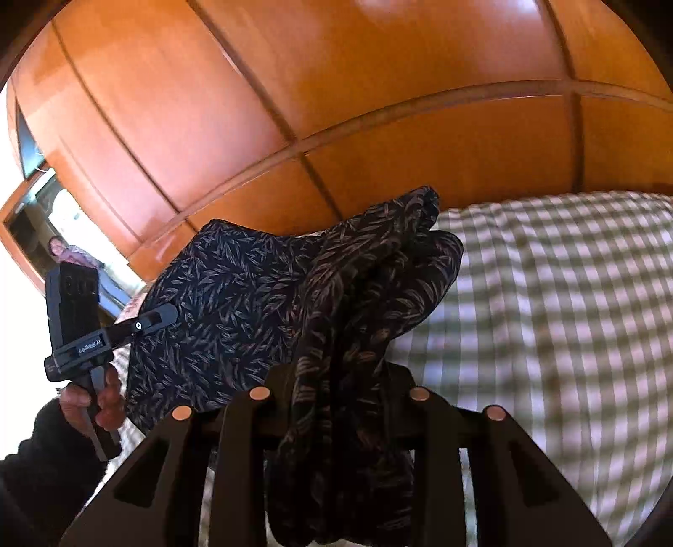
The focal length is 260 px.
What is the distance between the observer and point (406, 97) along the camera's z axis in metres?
0.24

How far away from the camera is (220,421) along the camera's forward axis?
7.1 centimetres

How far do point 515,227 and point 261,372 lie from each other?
269 mm

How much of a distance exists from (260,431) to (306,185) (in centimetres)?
37.6

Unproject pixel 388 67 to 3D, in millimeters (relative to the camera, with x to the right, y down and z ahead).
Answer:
(60, -245, 217)

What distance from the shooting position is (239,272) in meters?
0.23

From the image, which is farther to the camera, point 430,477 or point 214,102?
point 214,102

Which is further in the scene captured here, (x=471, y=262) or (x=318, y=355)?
(x=471, y=262)

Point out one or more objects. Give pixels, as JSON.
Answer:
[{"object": "pants", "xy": [236, 303]}, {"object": "green-and-white checked cover", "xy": [568, 316]}, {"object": "person", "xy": [63, 253]}]

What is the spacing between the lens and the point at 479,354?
16.3 cm

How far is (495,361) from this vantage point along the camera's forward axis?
154mm

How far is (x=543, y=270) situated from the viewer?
17.1 cm

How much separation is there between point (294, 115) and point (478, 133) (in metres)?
0.24

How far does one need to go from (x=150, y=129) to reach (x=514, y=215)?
62.5cm

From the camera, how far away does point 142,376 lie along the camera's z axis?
0.663ft

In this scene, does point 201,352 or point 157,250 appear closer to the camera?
point 201,352

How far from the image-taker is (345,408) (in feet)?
0.28

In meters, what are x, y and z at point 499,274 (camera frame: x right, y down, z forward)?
(0.141, -0.006, 0.193)
